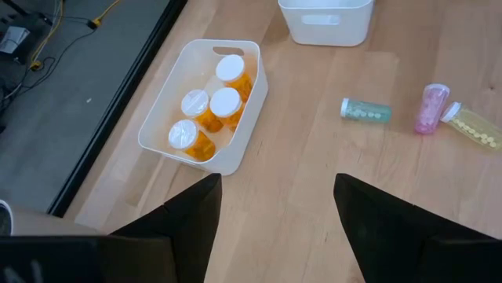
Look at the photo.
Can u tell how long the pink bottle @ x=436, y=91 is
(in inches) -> 2.7
